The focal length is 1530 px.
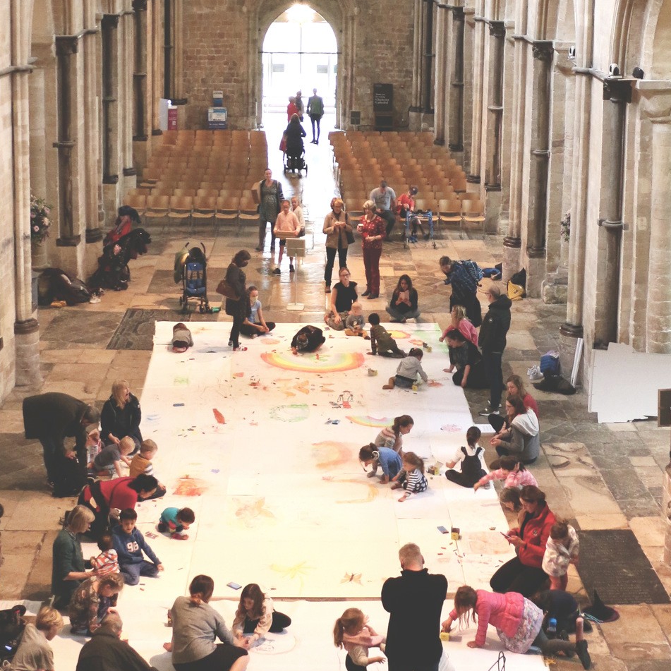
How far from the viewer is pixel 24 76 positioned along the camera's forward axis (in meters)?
17.1

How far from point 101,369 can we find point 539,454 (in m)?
5.60

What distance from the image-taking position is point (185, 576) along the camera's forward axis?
12.4 m

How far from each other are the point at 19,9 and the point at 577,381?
7543mm

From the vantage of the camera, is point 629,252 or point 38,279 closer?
point 629,252

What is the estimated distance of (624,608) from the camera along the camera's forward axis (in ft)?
39.6

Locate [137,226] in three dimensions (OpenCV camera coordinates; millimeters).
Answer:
(-3377, -1868, 26126)

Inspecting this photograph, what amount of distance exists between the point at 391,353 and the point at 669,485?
19.5 ft

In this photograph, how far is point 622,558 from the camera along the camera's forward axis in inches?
510

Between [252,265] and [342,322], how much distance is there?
4188 millimetres

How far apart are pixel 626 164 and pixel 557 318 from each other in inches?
163

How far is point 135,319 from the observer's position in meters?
20.4

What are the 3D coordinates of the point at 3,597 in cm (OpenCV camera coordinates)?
(-259, 204, 1207)

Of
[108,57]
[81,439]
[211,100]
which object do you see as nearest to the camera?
[81,439]

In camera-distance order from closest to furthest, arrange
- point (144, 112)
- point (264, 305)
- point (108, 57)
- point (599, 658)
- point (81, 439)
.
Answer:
1. point (599, 658)
2. point (81, 439)
3. point (264, 305)
4. point (108, 57)
5. point (144, 112)

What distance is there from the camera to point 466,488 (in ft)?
47.0

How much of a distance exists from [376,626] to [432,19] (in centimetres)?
2633

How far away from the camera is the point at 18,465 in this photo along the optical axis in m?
14.9

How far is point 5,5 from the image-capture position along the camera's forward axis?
16.4 metres

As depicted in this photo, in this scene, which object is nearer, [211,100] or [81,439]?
[81,439]

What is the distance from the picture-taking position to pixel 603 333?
1726cm

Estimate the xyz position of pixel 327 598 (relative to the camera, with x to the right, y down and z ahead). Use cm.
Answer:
(-7, 203, 1201)

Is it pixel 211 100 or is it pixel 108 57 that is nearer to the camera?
pixel 108 57
